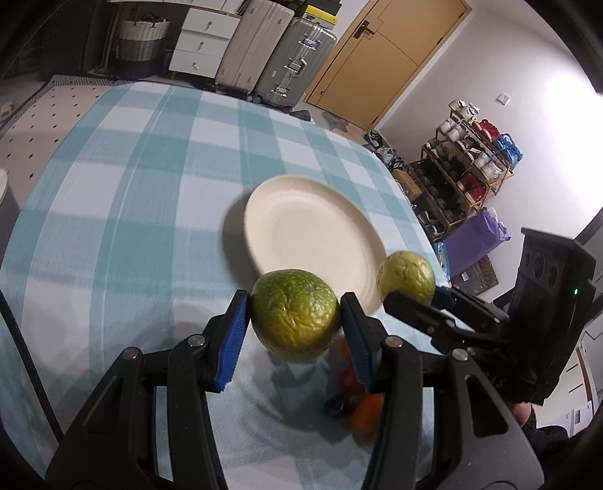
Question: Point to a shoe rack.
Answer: (464,169)

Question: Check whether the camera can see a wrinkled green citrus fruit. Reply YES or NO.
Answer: YES

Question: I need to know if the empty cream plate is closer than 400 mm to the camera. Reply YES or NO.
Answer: YES

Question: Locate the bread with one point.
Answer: I can't tell, because I don't see any bread.

